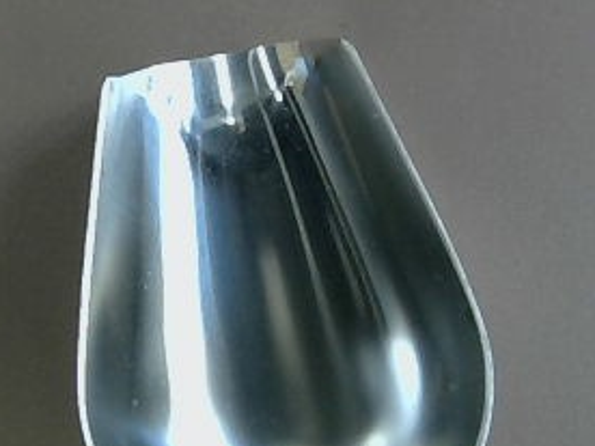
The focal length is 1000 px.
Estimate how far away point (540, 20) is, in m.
0.30
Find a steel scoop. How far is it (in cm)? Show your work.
Pixel: (287, 354)
Opposite edges: (80, 380), (490, 380)
Span in the image = 490 - 80 = 410 px
Physical span ~ 10.3 cm
Distance = focal length * physical span / span in the image = 1000 * 10.3 / 410 = 25.1 cm
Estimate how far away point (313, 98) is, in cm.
28.1
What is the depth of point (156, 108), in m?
0.28
